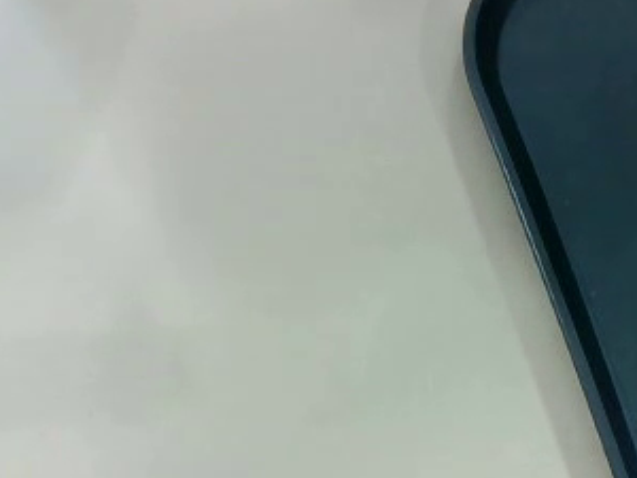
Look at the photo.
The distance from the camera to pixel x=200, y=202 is thirty centimetres.
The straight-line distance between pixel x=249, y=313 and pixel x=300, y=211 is four centimetres.
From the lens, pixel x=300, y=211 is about twenty-nine centimetres away.
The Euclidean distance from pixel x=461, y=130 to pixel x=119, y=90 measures fourteen centimetres.
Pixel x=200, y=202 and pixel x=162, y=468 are ten centimetres apart.
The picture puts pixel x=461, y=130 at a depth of twenty-nine centimetres.
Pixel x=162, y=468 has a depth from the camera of twenty-eight centimetres.
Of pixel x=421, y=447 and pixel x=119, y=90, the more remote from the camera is pixel x=119, y=90.
